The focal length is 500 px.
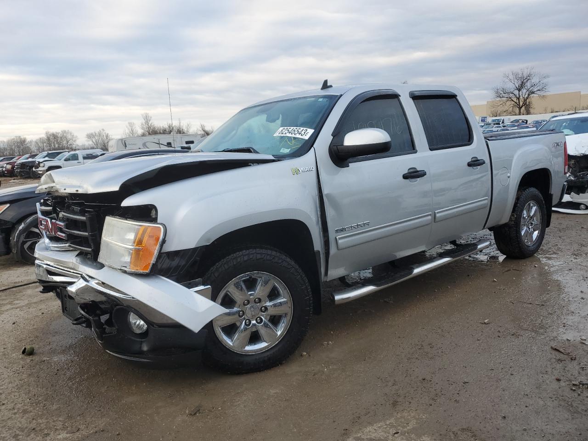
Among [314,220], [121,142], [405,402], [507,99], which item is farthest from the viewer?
[507,99]

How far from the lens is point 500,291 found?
4699mm

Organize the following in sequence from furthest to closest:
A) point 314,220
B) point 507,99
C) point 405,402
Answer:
point 507,99
point 314,220
point 405,402

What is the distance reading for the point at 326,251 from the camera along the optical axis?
3490 millimetres

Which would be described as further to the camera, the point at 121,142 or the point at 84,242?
the point at 121,142

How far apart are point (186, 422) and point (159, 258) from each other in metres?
0.92

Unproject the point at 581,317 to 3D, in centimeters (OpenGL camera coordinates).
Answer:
(228, -77, -394)

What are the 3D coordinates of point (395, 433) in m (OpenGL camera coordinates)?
(0.52, -1.09, -2.52)

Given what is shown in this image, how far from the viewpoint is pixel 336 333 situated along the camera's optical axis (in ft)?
12.8

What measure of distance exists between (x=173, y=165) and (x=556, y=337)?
2933mm

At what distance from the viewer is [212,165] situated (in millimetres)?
3057

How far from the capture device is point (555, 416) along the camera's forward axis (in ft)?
8.50

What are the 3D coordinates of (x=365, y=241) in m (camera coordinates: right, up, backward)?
(0.54, -0.16, -3.72)

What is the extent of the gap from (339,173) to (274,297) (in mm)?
1003

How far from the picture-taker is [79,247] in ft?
9.88

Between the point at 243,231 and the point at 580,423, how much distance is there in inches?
82.7

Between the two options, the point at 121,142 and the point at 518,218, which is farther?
the point at 121,142

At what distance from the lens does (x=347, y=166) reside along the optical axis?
3576 millimetres

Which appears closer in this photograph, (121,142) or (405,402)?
(405,402)

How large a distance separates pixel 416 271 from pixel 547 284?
5.35ft

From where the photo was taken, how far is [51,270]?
10.5 feet

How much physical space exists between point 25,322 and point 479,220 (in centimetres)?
436

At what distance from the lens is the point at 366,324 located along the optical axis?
407cm
